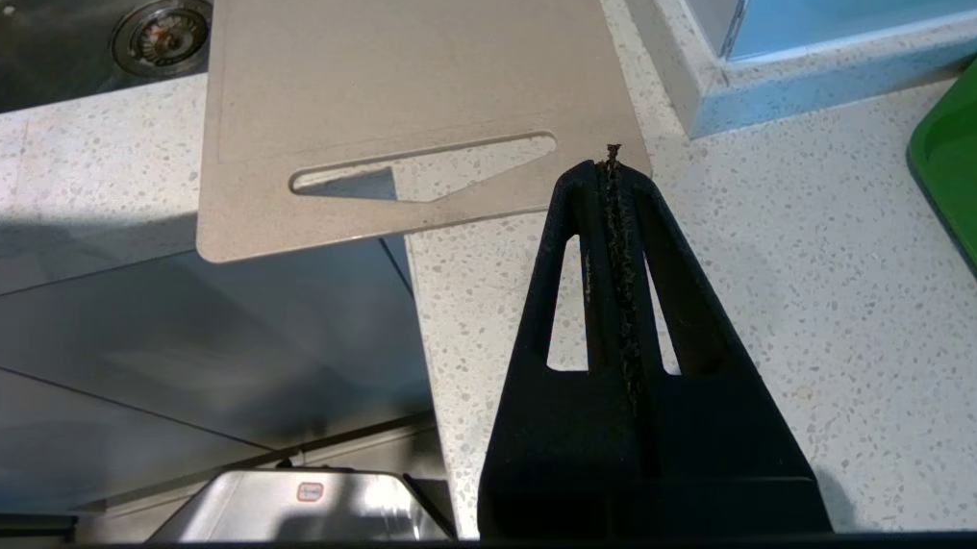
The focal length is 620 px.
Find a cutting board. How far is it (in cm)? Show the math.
Pixel: (412, 36)
Endpoints: (211, 59), (616, 59)
Size in the image = 616 - 211 = 405 px
Actual size ≈ 25.5 cm
Depth = focal length × actual size / size in the image = 620 × 25.5 / 405 = 39.0 cm
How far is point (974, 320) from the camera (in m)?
0.317
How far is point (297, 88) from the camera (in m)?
0.378
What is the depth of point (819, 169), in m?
0.355
